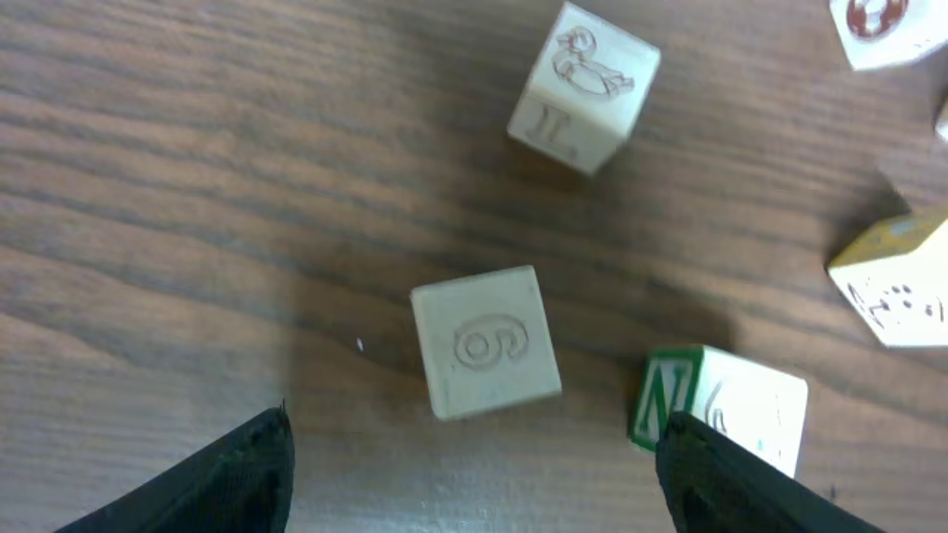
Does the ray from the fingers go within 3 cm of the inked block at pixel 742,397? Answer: nope
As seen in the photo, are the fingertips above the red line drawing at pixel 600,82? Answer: nope
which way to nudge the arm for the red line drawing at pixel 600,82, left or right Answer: right
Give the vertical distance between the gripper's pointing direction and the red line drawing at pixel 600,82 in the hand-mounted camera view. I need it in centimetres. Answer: up: 6.0 cm
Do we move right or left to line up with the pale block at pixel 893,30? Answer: right
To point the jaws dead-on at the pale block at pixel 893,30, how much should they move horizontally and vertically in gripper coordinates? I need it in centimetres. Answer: right: 14.4 cm, then up: 7.3 cm
